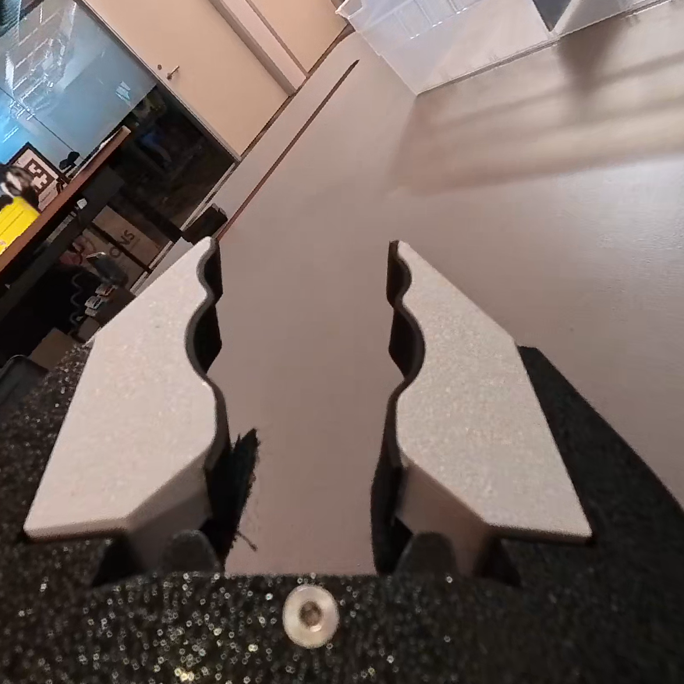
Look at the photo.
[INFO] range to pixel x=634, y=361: 167 millimeters
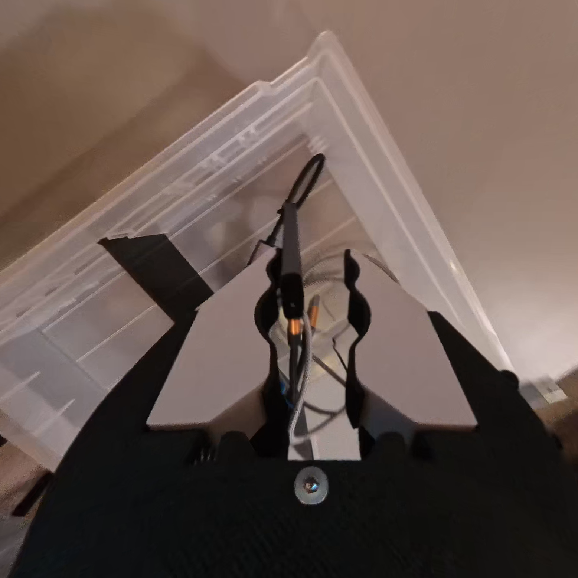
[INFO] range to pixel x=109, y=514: 54 millimeters
